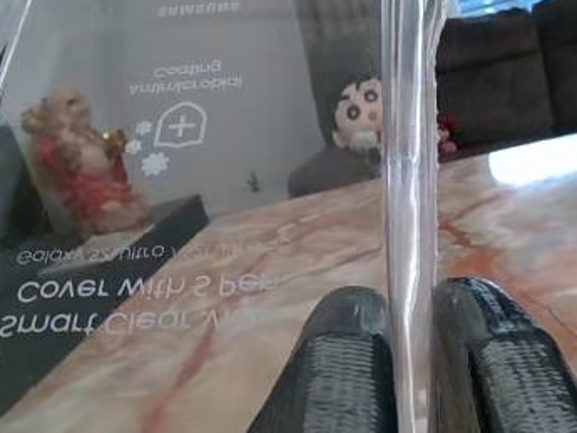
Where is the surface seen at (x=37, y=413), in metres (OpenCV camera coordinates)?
(-0.054, 0.043, 0.151)

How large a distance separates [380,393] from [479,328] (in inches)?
0.59

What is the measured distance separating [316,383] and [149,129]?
0.097 metres

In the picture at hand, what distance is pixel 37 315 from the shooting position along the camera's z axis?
14.8 cm

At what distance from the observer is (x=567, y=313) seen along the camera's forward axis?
411 mm

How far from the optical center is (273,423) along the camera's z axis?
0.207 feet

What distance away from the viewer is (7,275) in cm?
14.4

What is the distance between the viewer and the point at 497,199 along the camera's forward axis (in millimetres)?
698

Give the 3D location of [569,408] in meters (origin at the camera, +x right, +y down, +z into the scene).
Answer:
(0.025, 0.017, 0.058)

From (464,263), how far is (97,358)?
0.437 metres

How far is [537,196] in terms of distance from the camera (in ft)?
2.183

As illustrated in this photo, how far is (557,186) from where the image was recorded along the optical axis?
2.246ft

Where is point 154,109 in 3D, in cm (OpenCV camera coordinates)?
(-2.8, -2.3, 15.1)

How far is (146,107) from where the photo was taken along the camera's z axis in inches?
5.94

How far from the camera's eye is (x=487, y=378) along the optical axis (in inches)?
2.50

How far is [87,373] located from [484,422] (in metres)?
0.114

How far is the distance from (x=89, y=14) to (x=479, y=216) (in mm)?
553
